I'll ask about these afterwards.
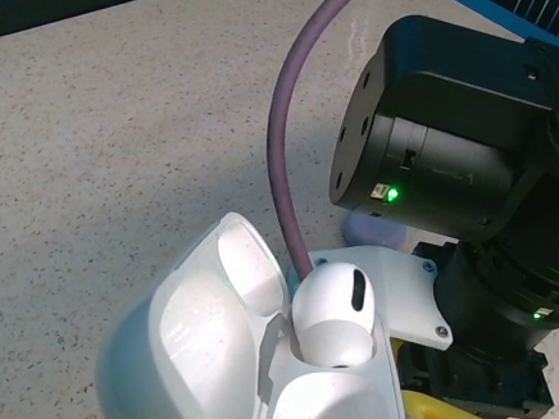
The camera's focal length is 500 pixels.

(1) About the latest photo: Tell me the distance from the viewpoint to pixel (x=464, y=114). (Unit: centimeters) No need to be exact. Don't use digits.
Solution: fifteen centimetres
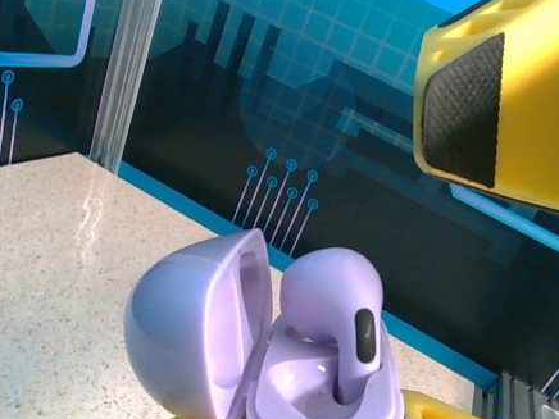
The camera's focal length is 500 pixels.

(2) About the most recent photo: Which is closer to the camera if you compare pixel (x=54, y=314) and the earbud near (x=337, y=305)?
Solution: the earbud near (x=337, y=305)
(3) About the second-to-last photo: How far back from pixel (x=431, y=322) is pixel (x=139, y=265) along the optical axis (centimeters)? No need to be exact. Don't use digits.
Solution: fourteen centimetres
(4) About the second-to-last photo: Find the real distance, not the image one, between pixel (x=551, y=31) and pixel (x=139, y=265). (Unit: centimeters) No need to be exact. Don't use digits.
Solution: sixty-four centimetres
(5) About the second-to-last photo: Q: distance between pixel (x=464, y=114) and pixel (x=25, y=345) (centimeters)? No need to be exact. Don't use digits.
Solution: thirty centimetres
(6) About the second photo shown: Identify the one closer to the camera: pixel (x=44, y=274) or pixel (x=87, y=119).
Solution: pixel (x=44, y=274)
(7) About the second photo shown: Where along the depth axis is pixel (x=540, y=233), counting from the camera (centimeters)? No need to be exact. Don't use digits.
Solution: sixty-four centimetres
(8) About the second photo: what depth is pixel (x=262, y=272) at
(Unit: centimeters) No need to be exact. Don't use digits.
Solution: nine centimetres
